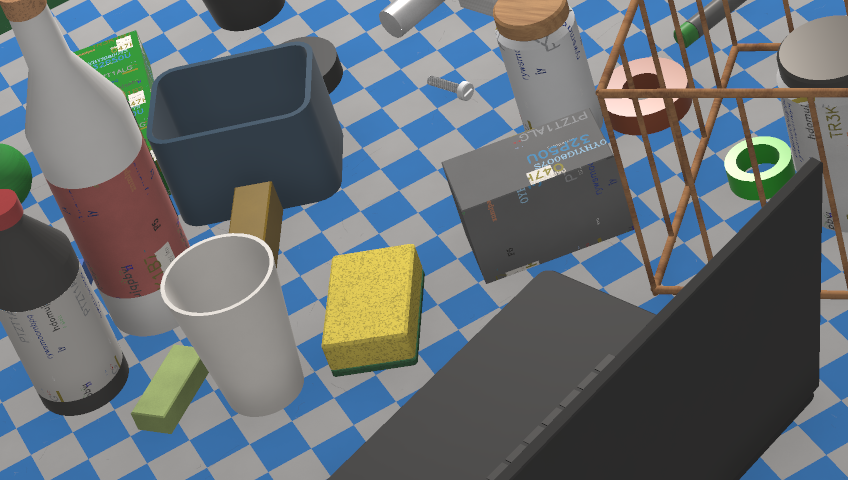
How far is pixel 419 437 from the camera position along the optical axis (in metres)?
1.742

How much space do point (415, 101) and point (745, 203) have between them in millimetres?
318

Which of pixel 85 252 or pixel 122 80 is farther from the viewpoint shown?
pixel 122 80

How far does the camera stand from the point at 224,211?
6.511 feet

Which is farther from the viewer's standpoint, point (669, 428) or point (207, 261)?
point (207, 261)

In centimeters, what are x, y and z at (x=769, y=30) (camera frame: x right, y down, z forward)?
(26.9, -16.3, 199.0)

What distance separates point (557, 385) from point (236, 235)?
0.249m

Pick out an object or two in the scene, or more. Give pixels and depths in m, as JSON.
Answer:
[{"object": "sponge", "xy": [373, 310], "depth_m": 1.820}, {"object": "bottle", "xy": [98, 173], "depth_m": 1.810}]

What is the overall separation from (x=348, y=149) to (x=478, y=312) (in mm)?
240

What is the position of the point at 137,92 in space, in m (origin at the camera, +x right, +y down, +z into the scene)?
(-0.234, -0.120, 2.085)

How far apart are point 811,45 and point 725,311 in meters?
0.297

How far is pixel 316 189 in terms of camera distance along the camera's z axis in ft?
6.465

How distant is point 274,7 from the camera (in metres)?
2.173

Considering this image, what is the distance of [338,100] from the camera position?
6.786 feet

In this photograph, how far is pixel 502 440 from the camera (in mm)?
1719

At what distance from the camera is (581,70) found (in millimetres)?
1904

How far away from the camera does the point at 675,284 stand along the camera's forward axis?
5.924 ft

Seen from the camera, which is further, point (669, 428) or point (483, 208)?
point (483, 208)
